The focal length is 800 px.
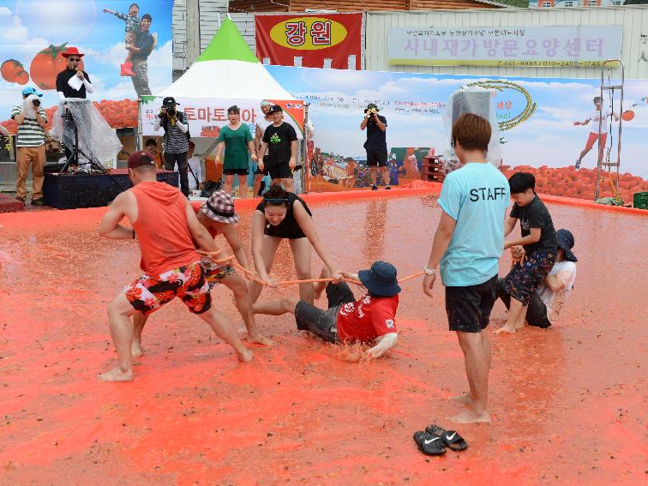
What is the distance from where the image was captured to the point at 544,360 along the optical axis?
19.9 feet

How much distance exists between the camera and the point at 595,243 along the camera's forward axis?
11.0 metres

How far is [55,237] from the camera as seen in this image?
1083 cm

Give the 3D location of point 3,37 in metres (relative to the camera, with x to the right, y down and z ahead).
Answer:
(-7.42, -4.77, 18.57)

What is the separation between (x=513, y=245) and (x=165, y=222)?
300 cm

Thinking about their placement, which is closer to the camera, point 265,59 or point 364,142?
point 364,142

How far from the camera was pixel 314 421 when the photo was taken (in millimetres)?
4868

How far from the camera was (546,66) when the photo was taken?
836 inches

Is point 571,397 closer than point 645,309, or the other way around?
point 571,397

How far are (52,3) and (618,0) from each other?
4436cm

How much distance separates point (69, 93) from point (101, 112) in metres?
5.34

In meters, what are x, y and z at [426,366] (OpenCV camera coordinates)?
(0.76, 0.91, 5.89)

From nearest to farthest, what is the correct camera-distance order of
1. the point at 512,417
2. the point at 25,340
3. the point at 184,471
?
the point at 184,471 < the point at 512,417 < the point at 25,340

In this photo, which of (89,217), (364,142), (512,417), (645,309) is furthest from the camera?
(364,142)

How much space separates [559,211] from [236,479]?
1140cm

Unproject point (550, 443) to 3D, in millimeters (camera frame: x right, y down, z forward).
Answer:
(1313, 1162, 4607)

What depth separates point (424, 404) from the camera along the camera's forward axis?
5.16 meters

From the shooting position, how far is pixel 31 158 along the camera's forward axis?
13753 mm

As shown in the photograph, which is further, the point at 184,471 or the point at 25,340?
the point at 25,340

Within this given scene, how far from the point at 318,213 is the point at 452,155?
16.8 feet

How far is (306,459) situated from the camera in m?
4.39

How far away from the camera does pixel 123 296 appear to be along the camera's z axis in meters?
5.35

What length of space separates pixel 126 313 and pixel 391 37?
17990mm
